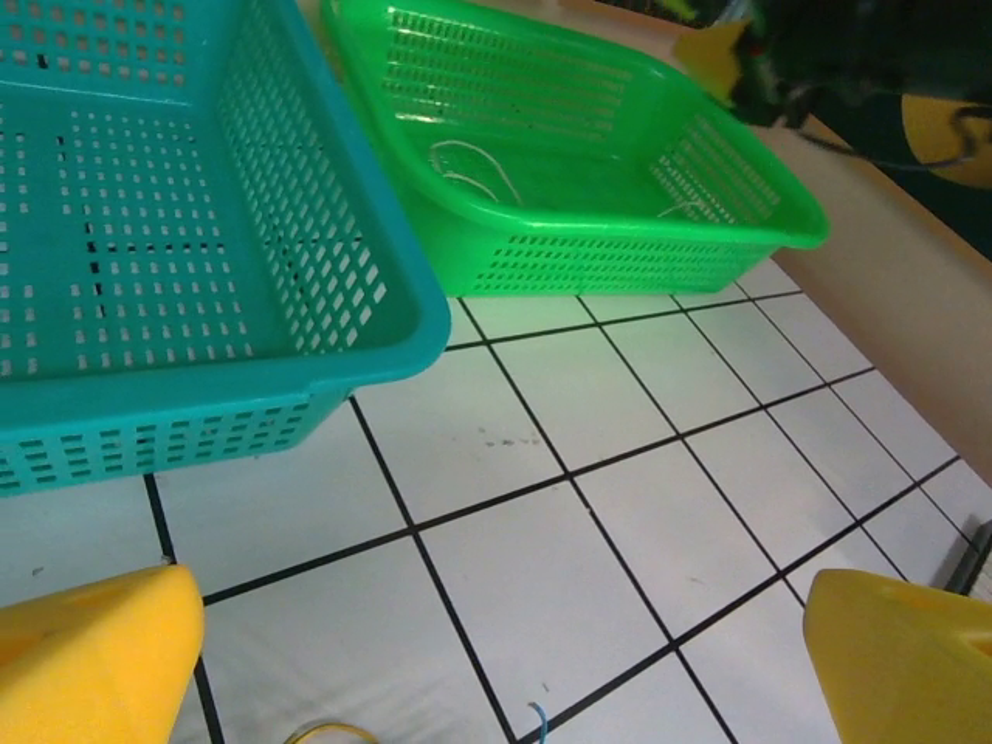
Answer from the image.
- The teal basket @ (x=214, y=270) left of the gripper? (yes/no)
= yes
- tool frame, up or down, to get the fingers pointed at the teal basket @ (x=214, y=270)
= down
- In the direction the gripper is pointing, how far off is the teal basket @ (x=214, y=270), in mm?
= 255
